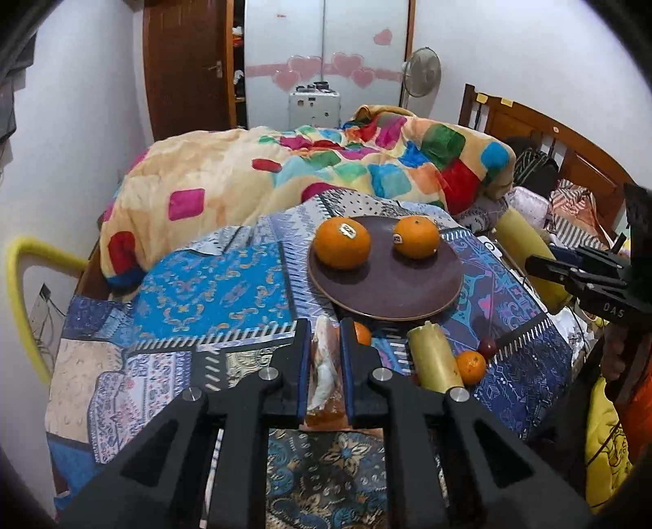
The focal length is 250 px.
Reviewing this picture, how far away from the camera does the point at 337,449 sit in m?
0.156

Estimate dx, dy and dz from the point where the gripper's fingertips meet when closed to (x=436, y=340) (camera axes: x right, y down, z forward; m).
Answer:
(0.096, 0.033, 0.066)

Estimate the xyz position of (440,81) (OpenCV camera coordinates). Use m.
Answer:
(0.884, -1.401, 1.418)

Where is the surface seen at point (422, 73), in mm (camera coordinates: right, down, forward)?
(674, -1330, 1298)

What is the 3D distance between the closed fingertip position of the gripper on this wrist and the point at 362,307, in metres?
0.122

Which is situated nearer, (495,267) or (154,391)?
(154,391)

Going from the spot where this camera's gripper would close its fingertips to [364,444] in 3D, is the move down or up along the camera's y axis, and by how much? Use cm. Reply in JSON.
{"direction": "down", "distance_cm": 11.0}

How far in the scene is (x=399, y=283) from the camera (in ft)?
0.945

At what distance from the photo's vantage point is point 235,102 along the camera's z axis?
1.563 m

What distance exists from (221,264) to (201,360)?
0.442 feet

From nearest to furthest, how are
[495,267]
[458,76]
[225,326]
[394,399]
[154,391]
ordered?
[394,399]
[154,391]
[225,326]
[495,267]
[458,76]

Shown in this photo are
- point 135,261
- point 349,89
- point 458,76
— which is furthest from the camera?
point 349,89

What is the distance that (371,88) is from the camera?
174.3 centimetres

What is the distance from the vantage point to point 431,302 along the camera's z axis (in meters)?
0.253

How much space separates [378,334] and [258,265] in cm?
17.1

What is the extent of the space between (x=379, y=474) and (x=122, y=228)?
2.234 ft

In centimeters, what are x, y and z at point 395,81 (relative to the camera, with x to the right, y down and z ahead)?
(60.5, -160.1, 173.9)

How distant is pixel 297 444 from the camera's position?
15.9 centimetres

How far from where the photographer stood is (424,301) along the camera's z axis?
258 mm

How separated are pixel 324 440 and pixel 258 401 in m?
0.146

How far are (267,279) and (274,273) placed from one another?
0.013m

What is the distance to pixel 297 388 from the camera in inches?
2.74

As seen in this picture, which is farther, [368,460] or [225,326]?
[225,326]

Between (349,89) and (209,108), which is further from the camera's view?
(209,108)

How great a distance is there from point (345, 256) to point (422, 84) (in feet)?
5.921

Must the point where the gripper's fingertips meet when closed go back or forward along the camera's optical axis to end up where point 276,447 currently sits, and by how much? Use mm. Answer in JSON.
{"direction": "forward", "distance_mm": 25}

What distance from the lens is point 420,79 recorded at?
133.3 cm
